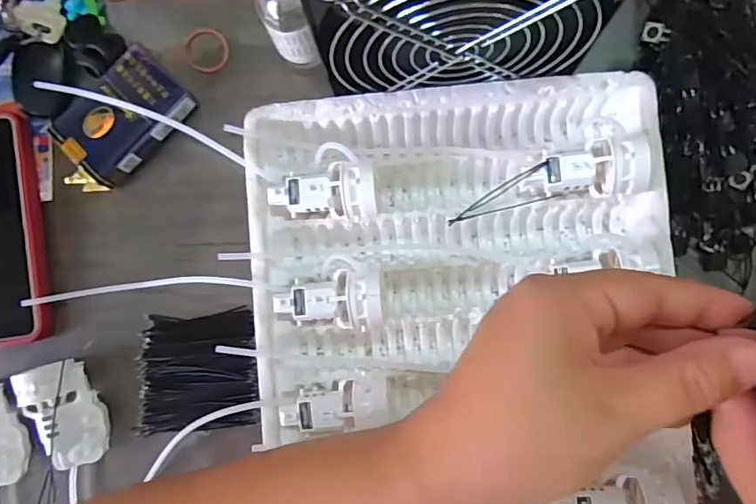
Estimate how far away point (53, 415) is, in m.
0.31
